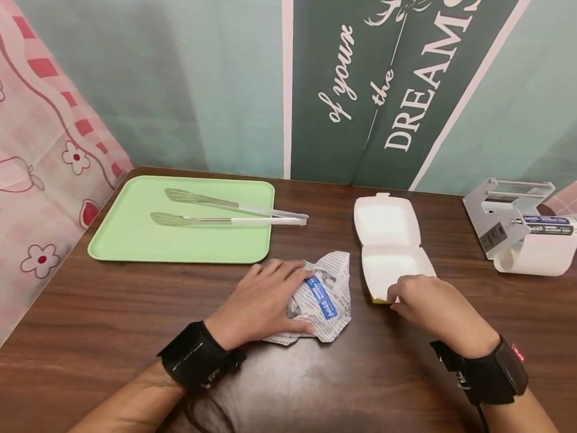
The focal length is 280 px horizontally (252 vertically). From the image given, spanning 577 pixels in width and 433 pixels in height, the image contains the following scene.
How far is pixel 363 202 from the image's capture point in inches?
21.76

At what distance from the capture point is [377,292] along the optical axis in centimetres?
42.8

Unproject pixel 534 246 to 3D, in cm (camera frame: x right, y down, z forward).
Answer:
(42.8, 5.8, 43.8)

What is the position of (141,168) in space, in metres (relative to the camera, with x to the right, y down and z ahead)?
(-0.332, -0.120, 0.671)

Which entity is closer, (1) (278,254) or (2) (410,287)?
(2) (410,287)

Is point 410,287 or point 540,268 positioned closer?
point 410,287

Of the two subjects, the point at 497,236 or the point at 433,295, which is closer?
the point at 433,295

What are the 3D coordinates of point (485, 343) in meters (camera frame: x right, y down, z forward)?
(0.215, 0.154, 0.281)

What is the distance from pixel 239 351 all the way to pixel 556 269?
1.856ft

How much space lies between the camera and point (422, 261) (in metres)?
0.480

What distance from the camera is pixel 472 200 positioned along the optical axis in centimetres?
57.9

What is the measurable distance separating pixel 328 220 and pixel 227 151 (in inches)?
10.64

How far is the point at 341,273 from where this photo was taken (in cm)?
46.4

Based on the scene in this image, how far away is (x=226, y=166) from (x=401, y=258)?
43.7 cm

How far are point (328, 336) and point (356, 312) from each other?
0.252 ft

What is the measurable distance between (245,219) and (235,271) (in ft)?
0.360

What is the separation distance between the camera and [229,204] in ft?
1.864

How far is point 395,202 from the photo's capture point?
555mm

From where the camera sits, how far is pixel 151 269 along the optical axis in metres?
0.500

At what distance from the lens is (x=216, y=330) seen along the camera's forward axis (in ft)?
1.112

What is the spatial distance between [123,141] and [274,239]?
0.383m

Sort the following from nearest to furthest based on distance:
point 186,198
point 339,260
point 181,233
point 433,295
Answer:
1. point 433,295
2. point 339,260
3. point 181,233
4. point 186,198

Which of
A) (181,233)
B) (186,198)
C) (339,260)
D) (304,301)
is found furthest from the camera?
(186,198)
